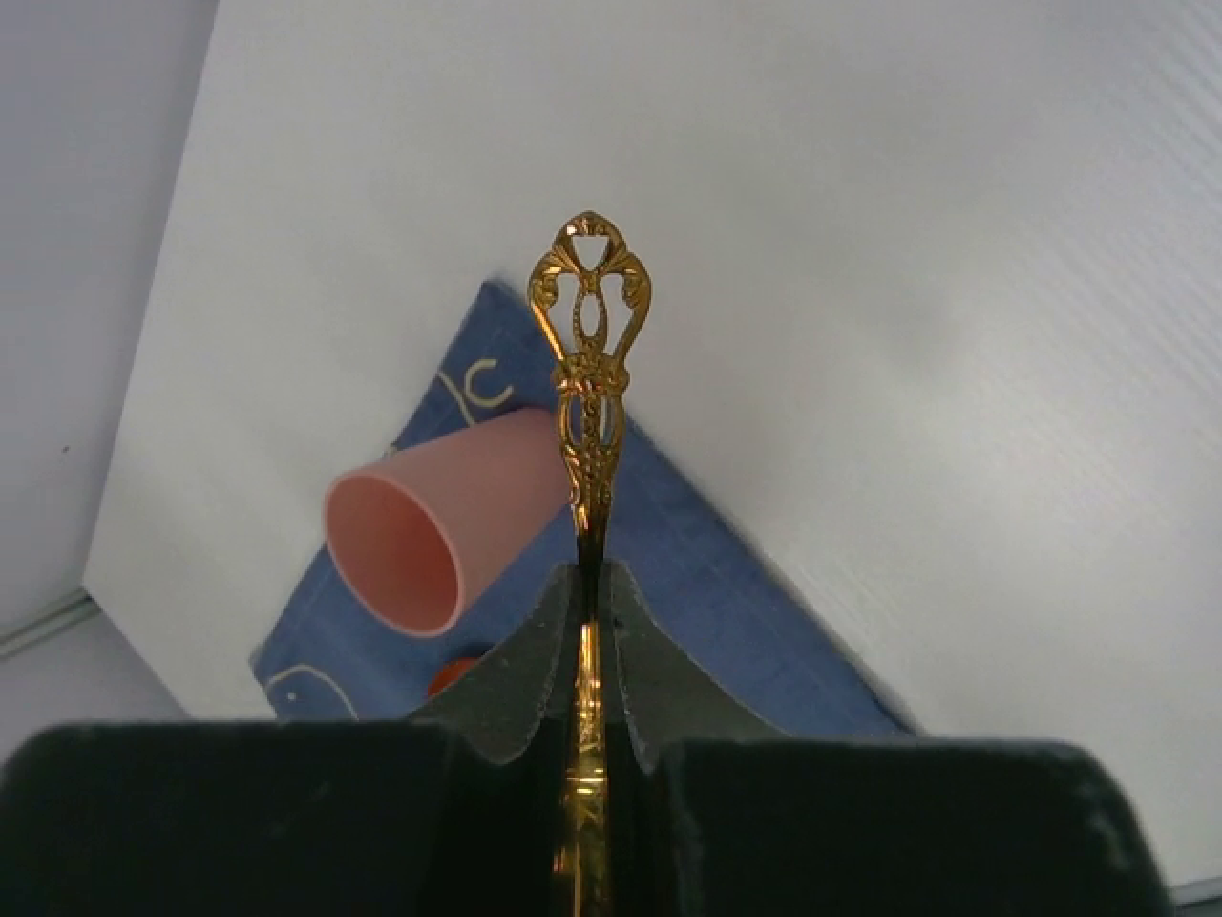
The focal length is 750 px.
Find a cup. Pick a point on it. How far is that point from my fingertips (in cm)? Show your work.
Where the fingertips would meet: pixel (592, 566), depth ≈ 14.9 cm
Cup: pixel (417, 539), depth ≈ 39.2 cm
Forward = object depth − fingertip depth = 39.2 − 14.9 = 24.3 cm
Right of the fingertips ≈ -9.8 cm
Down from the fingertips ≈ 1.9 cm
Total distance = √(forward² + right² + down²) = √(24.3² + (-9.8)² + 1.9²) = 26.3 cm
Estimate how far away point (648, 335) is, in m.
0.382
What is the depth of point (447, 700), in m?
0.080
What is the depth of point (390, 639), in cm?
59.4
